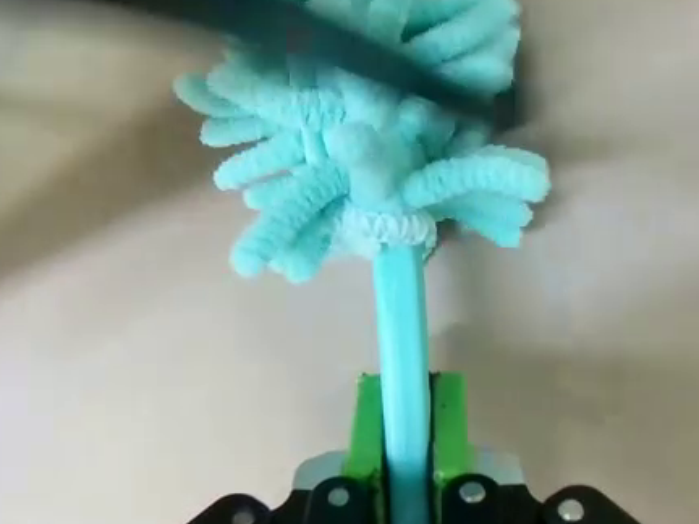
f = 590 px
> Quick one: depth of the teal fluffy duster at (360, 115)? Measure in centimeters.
11.0 cm
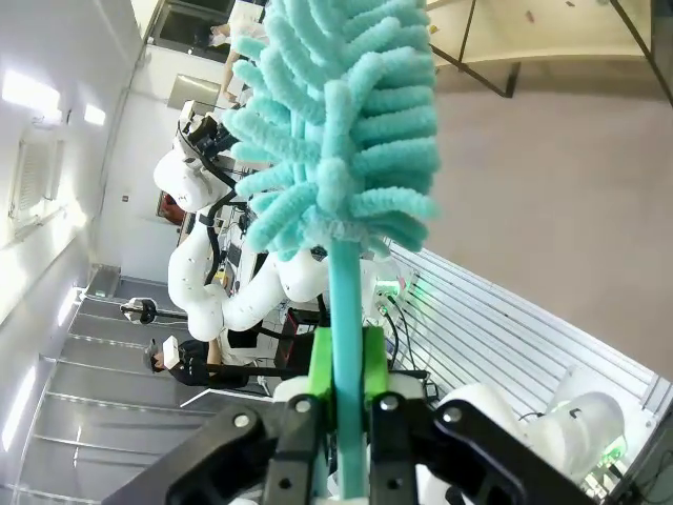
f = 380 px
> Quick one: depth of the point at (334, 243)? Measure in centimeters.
11.2 cm
